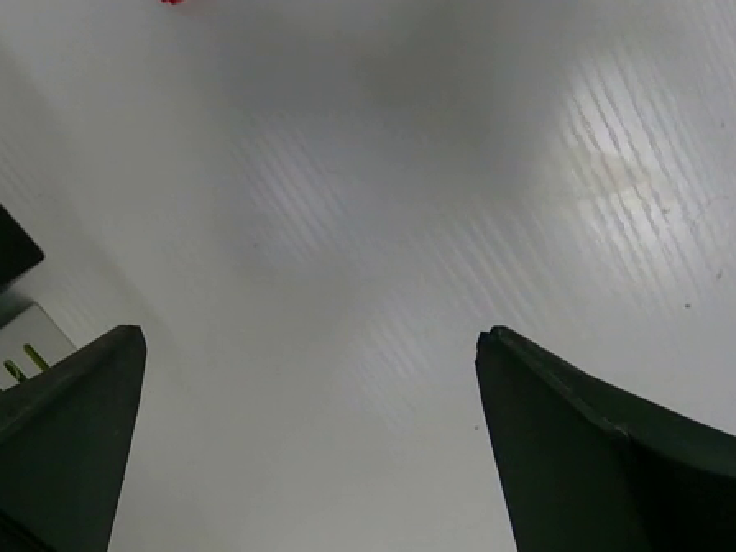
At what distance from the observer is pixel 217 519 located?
0.326 m

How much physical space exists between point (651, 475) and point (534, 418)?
0.125ft

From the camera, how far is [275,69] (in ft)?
0.732

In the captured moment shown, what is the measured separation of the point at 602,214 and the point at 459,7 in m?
0.085

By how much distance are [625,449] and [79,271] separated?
250mm

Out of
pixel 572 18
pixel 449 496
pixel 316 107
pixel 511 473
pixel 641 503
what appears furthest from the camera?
pixel 449 496

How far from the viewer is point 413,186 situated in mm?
233

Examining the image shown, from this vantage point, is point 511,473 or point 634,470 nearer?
point 634,470

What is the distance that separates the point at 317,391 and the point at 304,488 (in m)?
0.057

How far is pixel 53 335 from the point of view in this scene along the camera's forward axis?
28.7 cm

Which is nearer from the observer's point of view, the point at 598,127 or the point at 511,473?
the point at 511,473

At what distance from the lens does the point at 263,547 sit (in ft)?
1.078

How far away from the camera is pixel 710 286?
0.230m

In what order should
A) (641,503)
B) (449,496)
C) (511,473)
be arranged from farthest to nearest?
(449,496) > (511,473) > (641,503)

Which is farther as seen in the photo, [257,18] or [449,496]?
[449,496]

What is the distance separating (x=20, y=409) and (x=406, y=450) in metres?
0.211

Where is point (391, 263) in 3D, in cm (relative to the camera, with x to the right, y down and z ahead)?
(0.9, -0.5, 24.8)

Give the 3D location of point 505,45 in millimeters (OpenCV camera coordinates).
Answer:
(44, -74, 208)

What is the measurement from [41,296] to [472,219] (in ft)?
0.643

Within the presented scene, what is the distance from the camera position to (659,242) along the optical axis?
0.744 feet

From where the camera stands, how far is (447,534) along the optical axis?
11.85 inches

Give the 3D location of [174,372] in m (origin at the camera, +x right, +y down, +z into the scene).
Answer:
(-0.088, 0.044, 0.290)

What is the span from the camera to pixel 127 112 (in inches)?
9.44
